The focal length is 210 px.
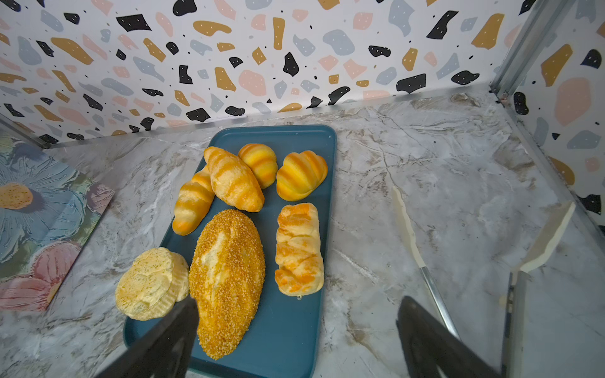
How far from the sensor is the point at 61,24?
0.389m

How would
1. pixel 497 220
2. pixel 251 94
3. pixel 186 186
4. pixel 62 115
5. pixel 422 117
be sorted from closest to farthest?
pixel 497 220, pixel 186 186, pixel 422 117, pixel 251 94, pixel 62 115

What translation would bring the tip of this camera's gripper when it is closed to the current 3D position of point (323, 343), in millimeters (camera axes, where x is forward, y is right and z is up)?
(153, 31, -120)

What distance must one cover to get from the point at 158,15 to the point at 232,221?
1.207 feet

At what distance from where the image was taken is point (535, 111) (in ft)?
1.226

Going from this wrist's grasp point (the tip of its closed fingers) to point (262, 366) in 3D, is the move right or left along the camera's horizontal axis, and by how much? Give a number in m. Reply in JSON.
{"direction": "left", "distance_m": 0.039}

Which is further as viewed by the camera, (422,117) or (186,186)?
(422,117)

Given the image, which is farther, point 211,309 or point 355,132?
point 355,132

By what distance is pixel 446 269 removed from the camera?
0.261 m

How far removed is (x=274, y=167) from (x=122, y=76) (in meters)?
0.411

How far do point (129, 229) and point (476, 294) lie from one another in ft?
1.772

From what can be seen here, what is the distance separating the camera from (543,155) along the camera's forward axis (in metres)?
0.358

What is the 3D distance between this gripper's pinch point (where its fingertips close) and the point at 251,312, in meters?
0.188

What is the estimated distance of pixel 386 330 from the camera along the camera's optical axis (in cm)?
24.2

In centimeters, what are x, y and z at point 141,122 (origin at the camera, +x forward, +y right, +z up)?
(56.4, -41.4, 16.2)

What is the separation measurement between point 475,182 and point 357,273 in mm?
216

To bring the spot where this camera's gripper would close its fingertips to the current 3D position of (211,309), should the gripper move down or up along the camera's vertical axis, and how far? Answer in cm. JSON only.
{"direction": "down", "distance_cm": 7.7}

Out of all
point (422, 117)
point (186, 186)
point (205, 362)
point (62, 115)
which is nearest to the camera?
point (205, 362)

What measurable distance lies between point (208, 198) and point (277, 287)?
184 millimetres

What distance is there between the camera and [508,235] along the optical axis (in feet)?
0.877

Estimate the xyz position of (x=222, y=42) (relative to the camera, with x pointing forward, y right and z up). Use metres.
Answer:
(0.402, -0.143, 0.257)

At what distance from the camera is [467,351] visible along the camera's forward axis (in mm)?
63

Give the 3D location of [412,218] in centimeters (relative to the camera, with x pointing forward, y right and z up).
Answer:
(30.1, 16.3, -4.2)

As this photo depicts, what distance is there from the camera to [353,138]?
0.400m

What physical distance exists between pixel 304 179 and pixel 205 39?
319 millimetres

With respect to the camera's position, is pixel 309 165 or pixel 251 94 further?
pixel 251 94

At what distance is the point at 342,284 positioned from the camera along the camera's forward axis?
0.275m
